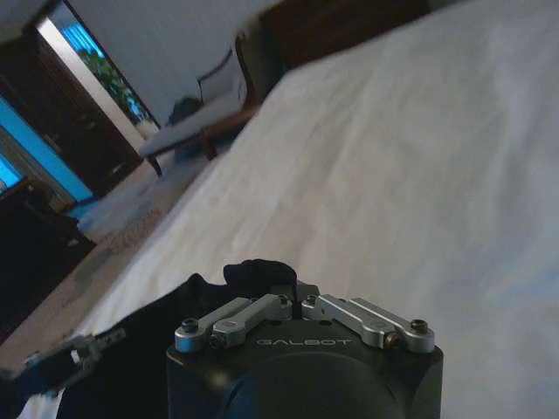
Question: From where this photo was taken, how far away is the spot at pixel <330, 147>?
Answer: Along the camera's viewing axis, the spot at pixel <330, 147> is 71.6 cm out.

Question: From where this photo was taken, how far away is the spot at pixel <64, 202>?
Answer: Along the camera's viewing axis, the spot at pixel <64, 202> is 454.2 cm out.

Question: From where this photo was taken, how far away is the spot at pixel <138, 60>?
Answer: Along the camera's viewing axis, the spot at pixel <138, 60> is 380.7 cm out.

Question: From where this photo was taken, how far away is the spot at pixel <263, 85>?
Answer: Along the camera's viewing axis, the spot at pixel <263, 85> is 293.5 cm out.

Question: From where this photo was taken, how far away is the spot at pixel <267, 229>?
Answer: Along the camera's viewing axis, the spot at pixel <267, 229> is 58.8 cm out.

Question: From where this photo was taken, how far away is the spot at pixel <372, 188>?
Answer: Along the camera's viewing axis, the spot at pixel <372, 188> is 53.1 cm out.

